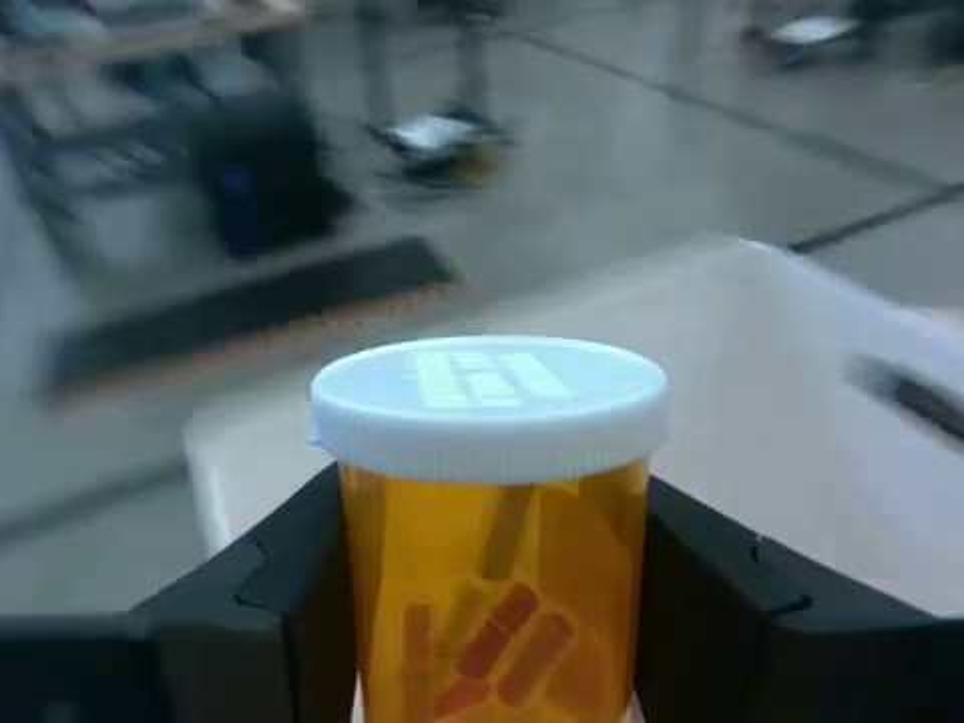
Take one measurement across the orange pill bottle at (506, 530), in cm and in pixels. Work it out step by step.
Real size ≈ 3.3 cm
Endpoints: (348, 530), (643, 530)
Size in the image = 643 - 348 = 295 px
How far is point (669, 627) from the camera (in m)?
0.077
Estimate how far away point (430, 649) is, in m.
0.070
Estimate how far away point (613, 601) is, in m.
0.072
